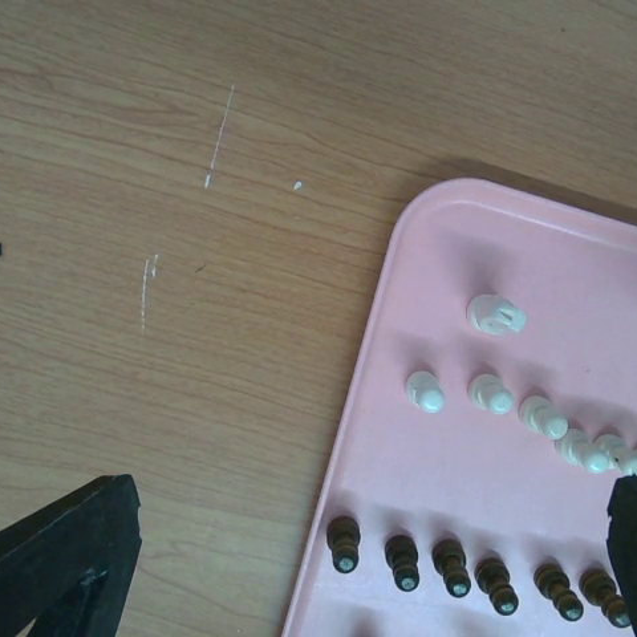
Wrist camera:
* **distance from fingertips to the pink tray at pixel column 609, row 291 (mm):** 191
